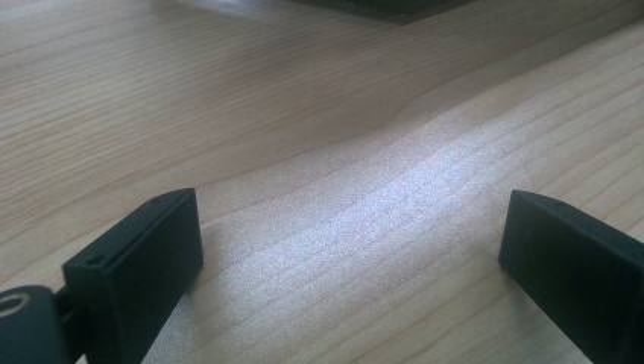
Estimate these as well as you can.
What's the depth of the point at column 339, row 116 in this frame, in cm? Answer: ~15.1 cm.
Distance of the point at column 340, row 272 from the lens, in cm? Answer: ~11.5 cm.
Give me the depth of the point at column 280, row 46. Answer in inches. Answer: ~6.9 in.
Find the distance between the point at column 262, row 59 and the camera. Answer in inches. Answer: ~6.7 in.
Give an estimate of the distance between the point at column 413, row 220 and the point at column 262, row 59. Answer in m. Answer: ~0.112 m.
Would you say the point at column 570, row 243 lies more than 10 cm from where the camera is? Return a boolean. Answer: False
